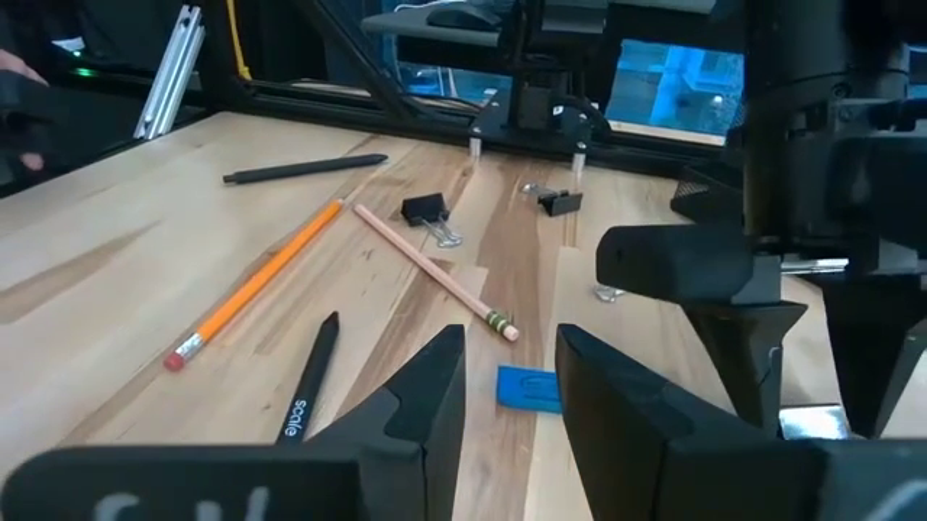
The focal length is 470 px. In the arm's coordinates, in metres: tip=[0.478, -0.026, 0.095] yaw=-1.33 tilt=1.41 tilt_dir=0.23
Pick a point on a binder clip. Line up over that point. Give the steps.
Binder clip: pixel (426, 212)
Going straight down, the gripper lands: below the picture
Gap right in the picture ~ -0.039 m
Gap up in the picture ~ 0.240 m
Picture right, in the arm's axes = (cos(yaw), sin(yaw)) = (cos(-1.33), sin(-1.33)) = (0.238, -0.971)
Picture up, in the arm's axes = (-sin(yaw), cos(yaw)) = (0.971, 0.238)
Move = gap right * picture right + gap up * picture up = -0.039 * (0.238, -0.971) + 0.240 * (0.971, 0.238) = (0.224, 0.095) m
Goal = tip + move = (0.478, -0.026) + (0.224, 0.095) = (0.702, 0.069) m
Distance to move = sqrt(0.224**2 + 0.095**2) = 0.243 m
Lined up to begin with (within 0.02 m)? 0.243 >= 0.02, so no
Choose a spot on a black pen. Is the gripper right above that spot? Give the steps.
Black pen: pixel (294, 426)
Going straight down, the gripper lands: below the picture
Gap right in the picture ~ -0.076 m
Gap up in the picture ~ 0.047 m
Picture right, in the arm's axes = (cos(yaw), sin(yaw)) = (cos(-1.33), sin(-1.33)) = (0.238, -0.971)
Picture up, in the arm's axes = (-sin(yaw), cos(yaw)) = (0.971, 0.238)
Move = gap right * picture right + gap up * picture up = -0.076 * (0.238, -0.971) + 0.047 * (0.971, 0.238) = (0.028, 0.085) m
Goal = tip + move = (0.478, -0.026) + (0.028, 0.085) = (0.506, 0.059) m
Distance to move = sqrt(0.028**2 + 0.085**2) = 0.089 m
Lined up (within 0.02 m)? 0.089 >= 0.02, so no
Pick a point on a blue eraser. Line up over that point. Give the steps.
Blue eraser: pixel (526, 385)
Going straight down, the gripper lands: below the picture
Gap right in the picture ~ 0.022 m
Gap up in the picture ~ 0.079 m
Picture right, in the arm's axes = (cos(yaw), sin(yaw)) = (cos(-1.33), sin(-1.33)) = (0.238, -0.971)
Picture up, in the arm's axes = (-sin(yaw), cos(yaw)) = (0.971, 0.238)
Move = gap right * picture right + gap up * picture up = 0.022 * (0.238, -0.971) + 0.079 * (0.971, 0.238) = (0.082, -0.003) m
Goal = tip + move = (0.478, -0.026) + (0.082, -0.003) = (0.560, -0.029) m
Distance to move = sqrt(0.082**2 + (-0.003)**2) = 0.082 m
Lined up to begin with (within 0.02 m)? 0.082 >= 0.02, so no
